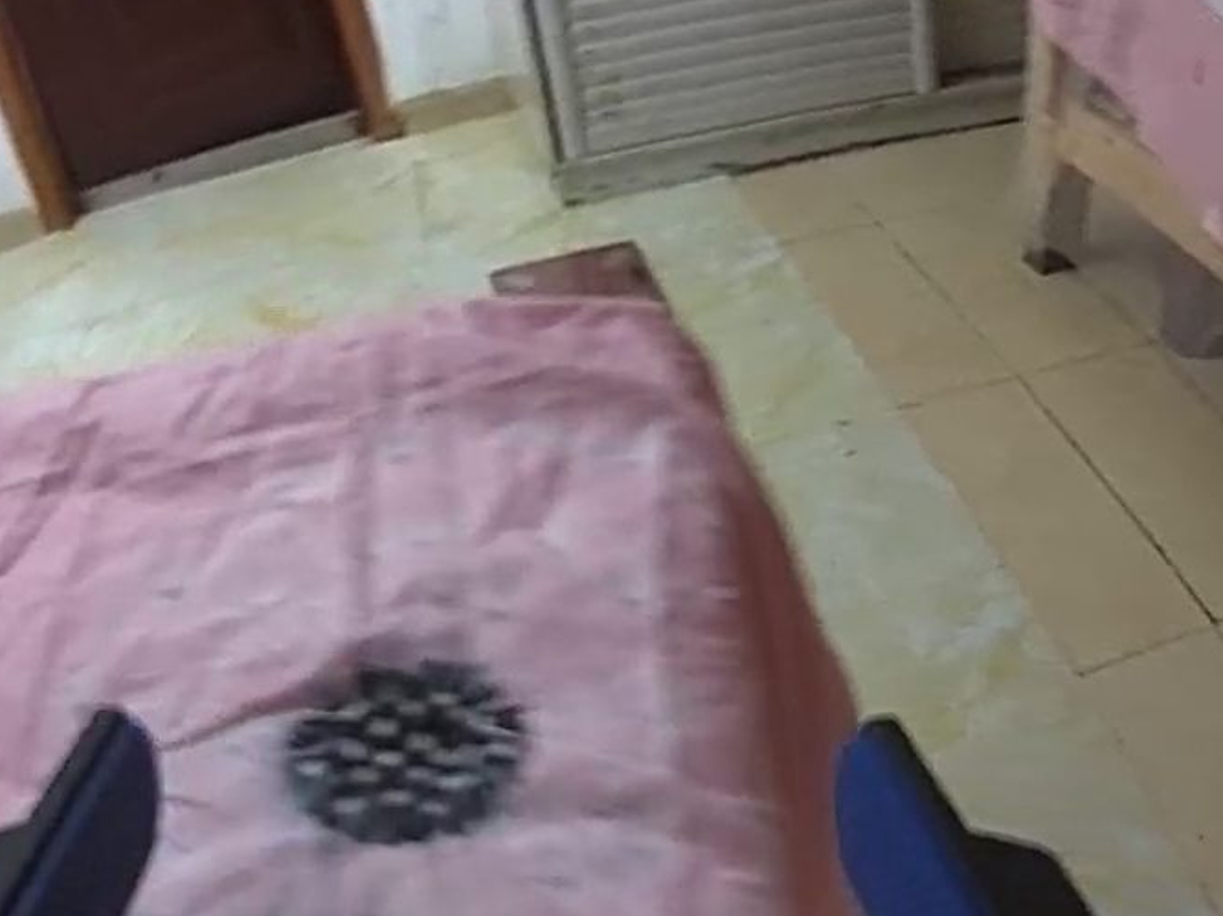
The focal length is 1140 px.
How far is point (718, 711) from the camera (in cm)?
22.0
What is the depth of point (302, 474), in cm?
30.3
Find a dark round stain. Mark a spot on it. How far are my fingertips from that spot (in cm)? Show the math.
Where the fingertips would meet: pixel (504, 771), depth ≈ 12.9 cm
Dark round stain: pixel (408, 757), depth ≈ 22.4 cm
Forward = object depth - fingertip depth = 22.4 - 12.9 = 9.5 cm
Right of the fingertips ≈ -1.9 cm
Down from the fingertips ≈ 2.4 cm
Total distance = √(forward² + right² + down²) = √(9.5² + (-1.9)² + 2.4²) = 10.0 cm
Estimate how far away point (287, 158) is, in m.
2.604
